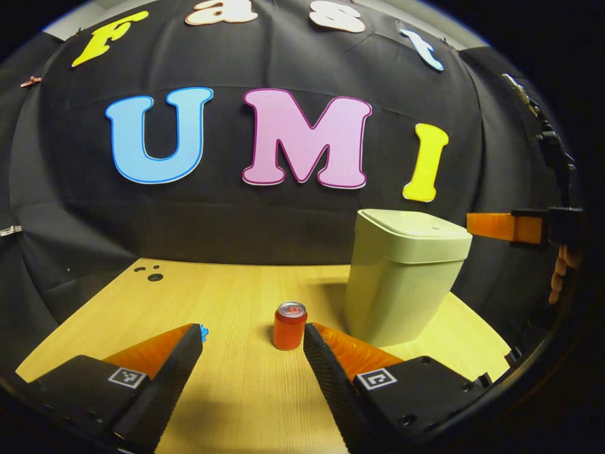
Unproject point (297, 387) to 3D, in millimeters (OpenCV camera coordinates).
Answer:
(14, 322, 294)

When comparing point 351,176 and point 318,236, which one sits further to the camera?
point 318,236

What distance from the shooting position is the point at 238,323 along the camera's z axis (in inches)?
17.85

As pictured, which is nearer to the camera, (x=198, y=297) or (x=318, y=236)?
(x=198, y=297)

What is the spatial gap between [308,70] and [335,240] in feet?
1.965

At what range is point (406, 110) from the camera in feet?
1.816

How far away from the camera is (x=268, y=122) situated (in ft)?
1.721

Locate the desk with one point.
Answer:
[237,402]

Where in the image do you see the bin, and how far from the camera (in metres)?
(401, 286), 0.325 metres

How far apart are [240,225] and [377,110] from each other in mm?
587

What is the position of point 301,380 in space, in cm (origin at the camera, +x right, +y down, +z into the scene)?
(2.0, 31.7, 31.2)

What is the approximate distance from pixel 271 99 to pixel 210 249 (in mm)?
558

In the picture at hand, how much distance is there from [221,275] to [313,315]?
33.3cm

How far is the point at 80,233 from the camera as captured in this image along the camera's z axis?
47.1 cm

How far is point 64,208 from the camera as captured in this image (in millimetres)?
414

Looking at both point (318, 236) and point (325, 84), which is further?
point (318, 236)

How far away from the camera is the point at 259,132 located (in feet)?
1.752

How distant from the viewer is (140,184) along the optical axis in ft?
1.659

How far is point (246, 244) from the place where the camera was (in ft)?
2.236
